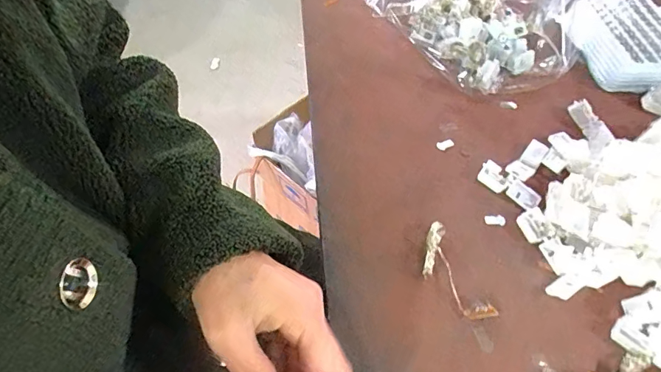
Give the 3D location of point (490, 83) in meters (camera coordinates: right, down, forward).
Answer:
(0.170, -0.109, 0.471)

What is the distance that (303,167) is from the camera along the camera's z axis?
3.195 feet

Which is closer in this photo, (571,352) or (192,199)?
(192,199)

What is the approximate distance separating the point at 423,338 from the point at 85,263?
22.3 centimetres

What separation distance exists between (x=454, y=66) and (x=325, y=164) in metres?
0.176

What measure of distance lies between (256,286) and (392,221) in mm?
159

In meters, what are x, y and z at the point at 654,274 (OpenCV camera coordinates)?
(0.246, 0.068, 0.338)

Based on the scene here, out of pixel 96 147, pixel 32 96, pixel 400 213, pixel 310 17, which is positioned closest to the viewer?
pixel 32 96

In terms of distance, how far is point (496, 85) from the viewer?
0.468 meters

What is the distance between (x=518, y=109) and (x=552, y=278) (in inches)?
7.71

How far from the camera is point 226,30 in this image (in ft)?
6.037

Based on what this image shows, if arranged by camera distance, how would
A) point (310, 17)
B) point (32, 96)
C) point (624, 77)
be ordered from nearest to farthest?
point (32, 96) → point (624, 77) → point (310, 17)

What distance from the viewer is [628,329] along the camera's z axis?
1.076ft

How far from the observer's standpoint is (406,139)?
430mm

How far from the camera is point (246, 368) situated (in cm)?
24.1

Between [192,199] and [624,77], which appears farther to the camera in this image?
[624,77]

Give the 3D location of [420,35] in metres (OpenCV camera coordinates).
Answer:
(0.101, -0.171, 0.504)

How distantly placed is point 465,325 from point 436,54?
0.949 feet

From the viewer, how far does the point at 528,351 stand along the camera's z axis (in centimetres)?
31.9

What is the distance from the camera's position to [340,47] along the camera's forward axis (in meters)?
0.520

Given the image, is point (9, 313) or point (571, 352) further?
point (571, 352)

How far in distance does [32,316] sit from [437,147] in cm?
34.4

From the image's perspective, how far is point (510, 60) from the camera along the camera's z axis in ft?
1.607
